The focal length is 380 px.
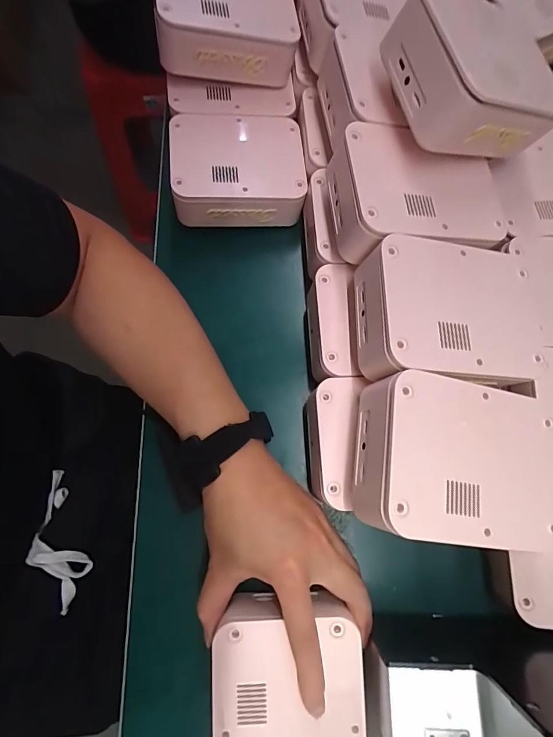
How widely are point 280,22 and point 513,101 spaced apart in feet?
0.648

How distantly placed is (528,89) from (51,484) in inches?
20.13

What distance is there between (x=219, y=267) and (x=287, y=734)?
0.410 meters

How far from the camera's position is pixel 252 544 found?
0.240 m

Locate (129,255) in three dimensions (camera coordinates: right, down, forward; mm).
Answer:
(-121, -93, 309)

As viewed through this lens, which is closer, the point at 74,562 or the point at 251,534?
the point at 251,534

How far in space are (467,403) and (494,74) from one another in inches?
8.36

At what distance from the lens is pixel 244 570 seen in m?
0.247

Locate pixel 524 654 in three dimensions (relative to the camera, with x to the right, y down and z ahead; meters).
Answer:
(0.167, 0.193, 0.253)

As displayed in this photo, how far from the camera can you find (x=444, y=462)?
22.5 cm

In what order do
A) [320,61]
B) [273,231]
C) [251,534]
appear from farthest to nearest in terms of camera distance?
[273,231]
[320,61]
[251,534]

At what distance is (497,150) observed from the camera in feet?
0.956

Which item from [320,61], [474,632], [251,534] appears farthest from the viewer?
[320,61]

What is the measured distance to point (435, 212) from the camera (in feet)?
0.912

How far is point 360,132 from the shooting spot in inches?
11.12

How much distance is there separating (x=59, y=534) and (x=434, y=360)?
377mm

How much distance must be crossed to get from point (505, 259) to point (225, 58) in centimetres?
30.0

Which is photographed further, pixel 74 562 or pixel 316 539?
pixel 74 562

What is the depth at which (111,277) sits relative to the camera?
0.289 metres

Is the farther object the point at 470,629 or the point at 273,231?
the point at 273,231

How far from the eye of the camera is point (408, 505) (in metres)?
0.211

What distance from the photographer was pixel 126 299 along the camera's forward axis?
289mm

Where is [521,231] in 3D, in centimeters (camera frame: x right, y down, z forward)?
(20.8, -11.7, 31.8)
